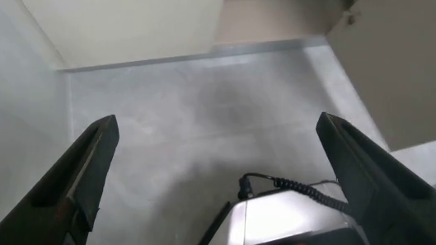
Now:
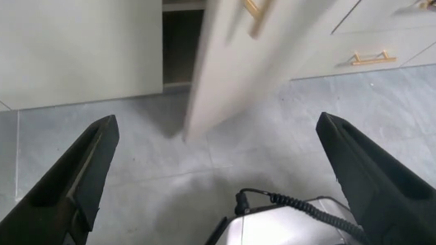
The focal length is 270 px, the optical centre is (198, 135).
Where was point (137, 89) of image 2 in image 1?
[185, 49]
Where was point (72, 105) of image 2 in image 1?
[117, 67]
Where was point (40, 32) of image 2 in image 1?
out of view
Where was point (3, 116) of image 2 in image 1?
[58, 76]
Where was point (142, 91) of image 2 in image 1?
[191, 51]
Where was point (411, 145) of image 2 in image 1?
out of view
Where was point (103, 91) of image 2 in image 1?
[156, 49]
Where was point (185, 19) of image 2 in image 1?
out of view
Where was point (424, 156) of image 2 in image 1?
out of view
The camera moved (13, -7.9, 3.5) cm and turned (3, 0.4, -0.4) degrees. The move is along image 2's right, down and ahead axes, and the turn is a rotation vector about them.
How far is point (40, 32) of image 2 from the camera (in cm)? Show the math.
Match in image 1: out of view, so can't triangulate
Depth by eye ≈ 46.9 cm
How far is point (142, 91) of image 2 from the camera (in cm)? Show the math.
Match in image 1: (191, 51)
Lens distortion: small
Corrected for the turn = (191, 51) rotated by (-3, -0.4, 0.4) degrees = (190, 66)
Disparity in x = 190 - 142 = 48 px
Pixels from centre = 190 - 198 = -8 px
Depth = (focal length · move right - pixels from centre · move ahead) / disparity = (270 · 13 - (-8) · 3.5) / 48 = (3510 - (-28)) / 48 = 3538 / 48 = 73.7 cm
